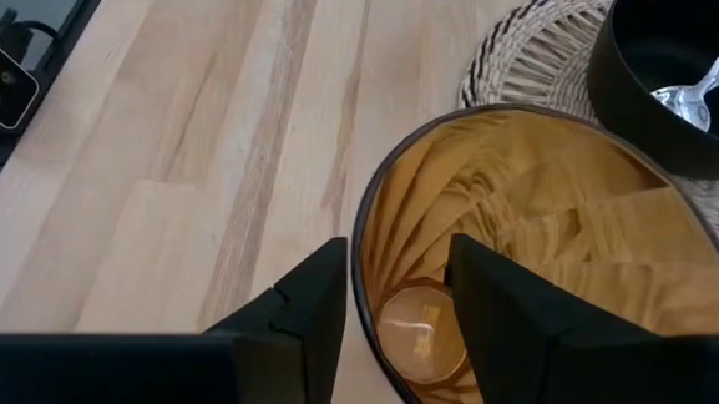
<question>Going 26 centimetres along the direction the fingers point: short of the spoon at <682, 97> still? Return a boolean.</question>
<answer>False</answer>
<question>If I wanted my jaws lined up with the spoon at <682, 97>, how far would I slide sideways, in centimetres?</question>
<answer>Roughly 22.5 centimetres to the right.</answer>
